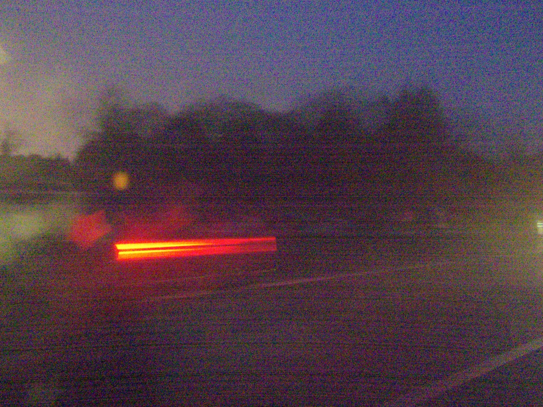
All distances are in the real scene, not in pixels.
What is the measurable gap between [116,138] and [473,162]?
40.3 metres

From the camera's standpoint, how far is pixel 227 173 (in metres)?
24.0

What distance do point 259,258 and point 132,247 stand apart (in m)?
1.29

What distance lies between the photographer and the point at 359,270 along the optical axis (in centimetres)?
795

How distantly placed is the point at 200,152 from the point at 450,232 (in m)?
18.8

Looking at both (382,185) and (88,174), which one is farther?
(88,174)

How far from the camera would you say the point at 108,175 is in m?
29.4

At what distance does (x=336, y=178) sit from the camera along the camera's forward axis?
23920 millimetres

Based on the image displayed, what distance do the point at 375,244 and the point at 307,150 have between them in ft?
27.3

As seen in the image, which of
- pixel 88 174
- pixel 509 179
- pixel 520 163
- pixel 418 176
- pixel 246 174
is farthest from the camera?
pixel 520 163

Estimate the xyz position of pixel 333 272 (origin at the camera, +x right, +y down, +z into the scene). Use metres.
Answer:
(1.40, 1.50, 7.57)

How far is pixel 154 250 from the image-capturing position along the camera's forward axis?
3.24 metres

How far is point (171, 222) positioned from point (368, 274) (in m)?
5.72

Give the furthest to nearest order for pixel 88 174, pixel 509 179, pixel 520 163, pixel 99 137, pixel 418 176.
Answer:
pixel 520 163
pixel 99 137
pixel 509 179
pixel 88 174
pixel 418 176

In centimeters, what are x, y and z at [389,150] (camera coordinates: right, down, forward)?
(1078, -465, 3075)

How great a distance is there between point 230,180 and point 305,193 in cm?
542

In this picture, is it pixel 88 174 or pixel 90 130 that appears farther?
pixel 90 130

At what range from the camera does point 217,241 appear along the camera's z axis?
11.8ft

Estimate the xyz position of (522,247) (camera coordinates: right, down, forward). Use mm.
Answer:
(9712, 1628, 13099)

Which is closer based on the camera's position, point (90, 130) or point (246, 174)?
point (246, 174)

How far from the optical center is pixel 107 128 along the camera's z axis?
3725 cm

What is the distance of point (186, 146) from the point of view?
28384mm

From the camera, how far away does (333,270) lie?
24.2 feet
